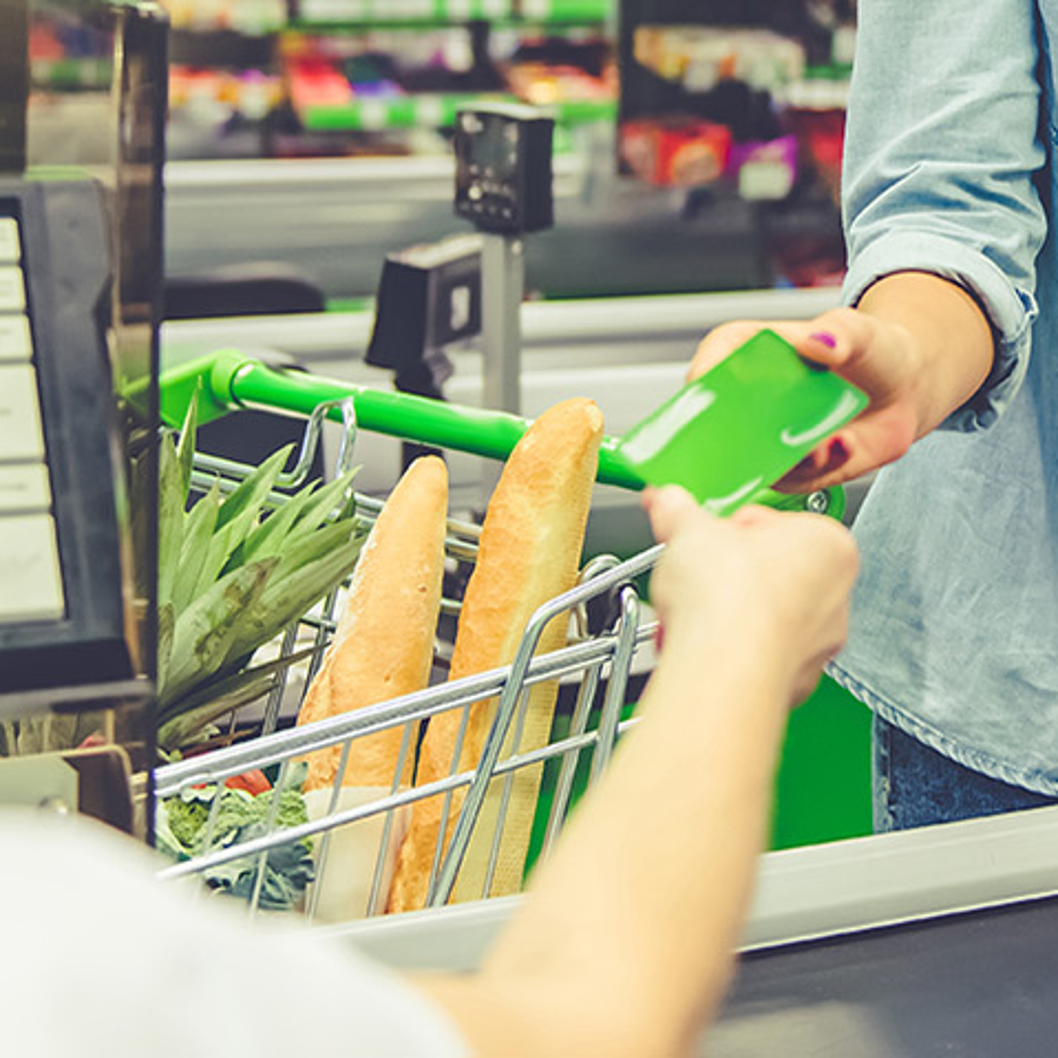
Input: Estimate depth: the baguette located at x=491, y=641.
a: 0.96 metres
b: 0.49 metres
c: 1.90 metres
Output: c
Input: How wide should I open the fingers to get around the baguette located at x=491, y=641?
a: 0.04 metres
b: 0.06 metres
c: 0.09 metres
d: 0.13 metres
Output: b
